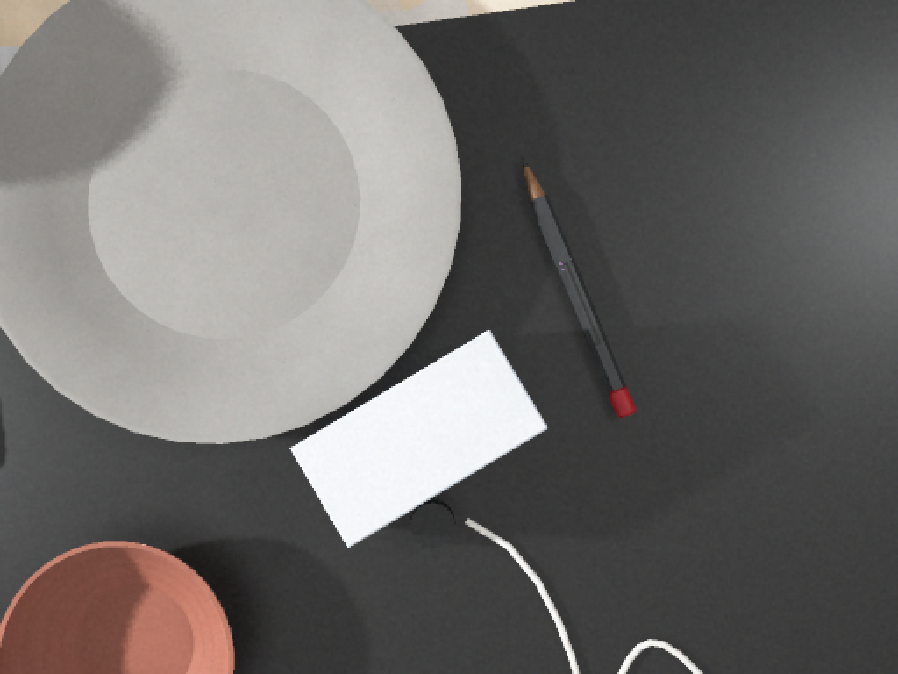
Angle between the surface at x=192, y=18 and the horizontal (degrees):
26 degrees
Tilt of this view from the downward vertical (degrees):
3 degrees
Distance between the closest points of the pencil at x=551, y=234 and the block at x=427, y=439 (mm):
37 millimetres
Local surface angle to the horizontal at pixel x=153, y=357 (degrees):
21 degrees
